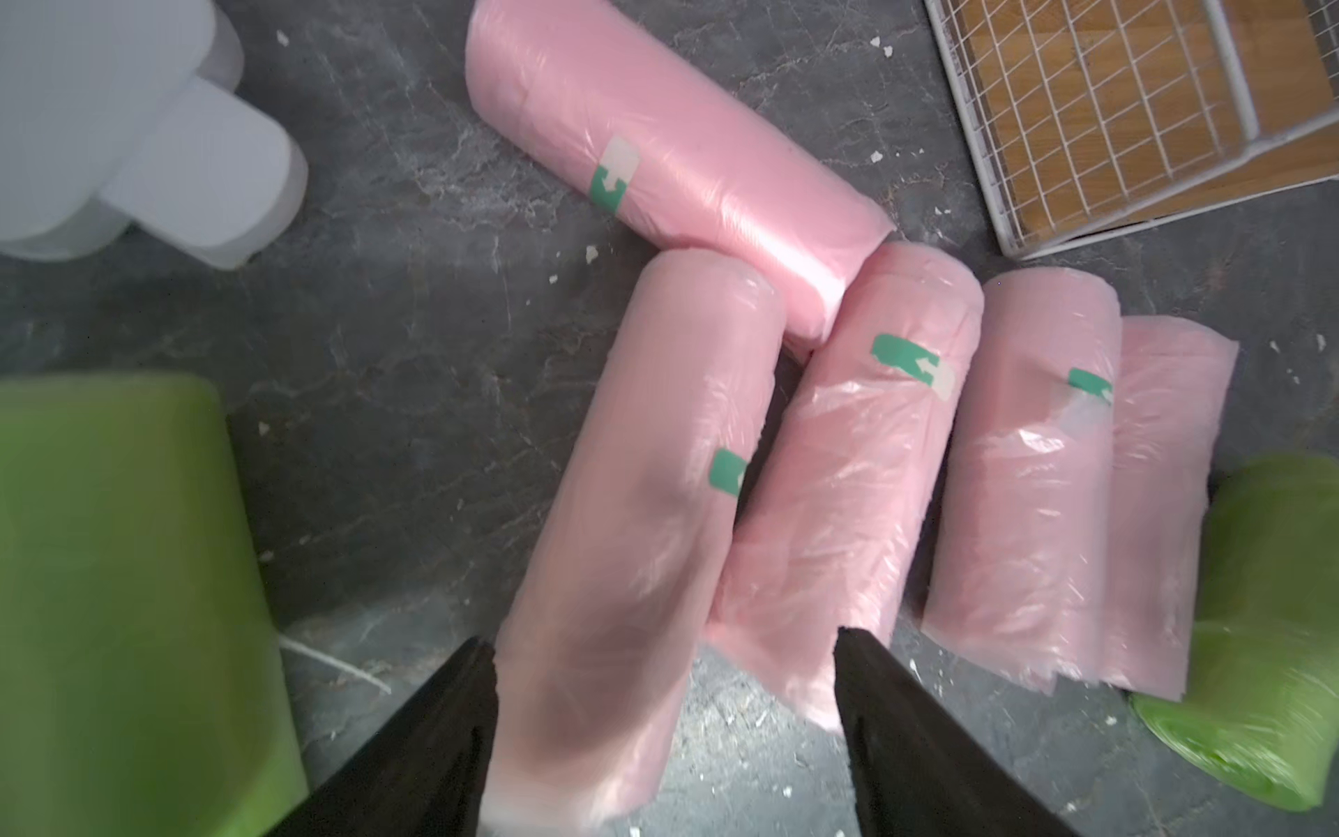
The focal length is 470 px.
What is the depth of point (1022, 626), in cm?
14.9
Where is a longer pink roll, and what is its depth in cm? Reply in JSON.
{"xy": [1020, 553], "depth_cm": 15.5}
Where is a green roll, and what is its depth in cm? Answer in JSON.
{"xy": [146, 722], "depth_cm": 9.3}
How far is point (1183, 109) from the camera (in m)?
0.158
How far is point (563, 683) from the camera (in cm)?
10.9
